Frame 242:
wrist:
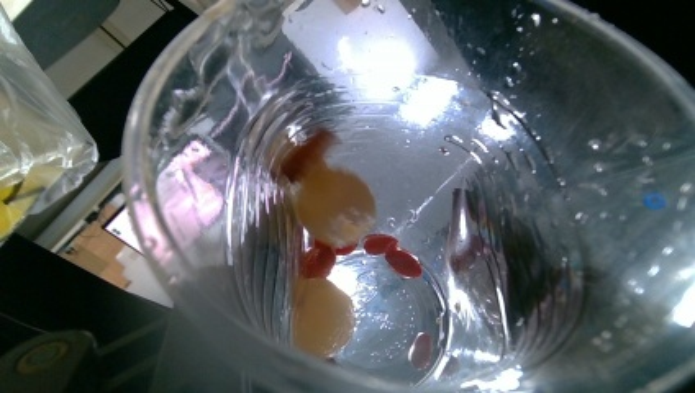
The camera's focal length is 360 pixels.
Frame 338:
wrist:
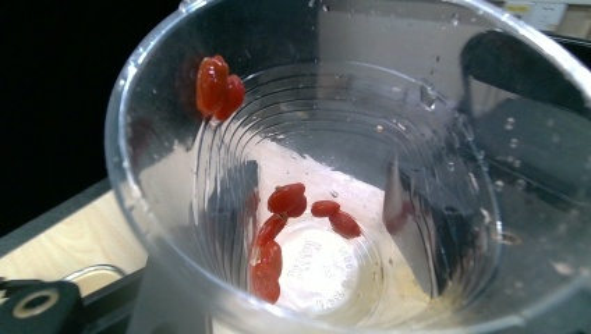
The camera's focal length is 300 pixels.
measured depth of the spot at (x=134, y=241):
46.4 cm
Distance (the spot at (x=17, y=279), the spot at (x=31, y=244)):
6.4 cm
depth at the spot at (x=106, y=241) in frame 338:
47.2 cm
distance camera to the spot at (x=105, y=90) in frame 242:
80.4 cm
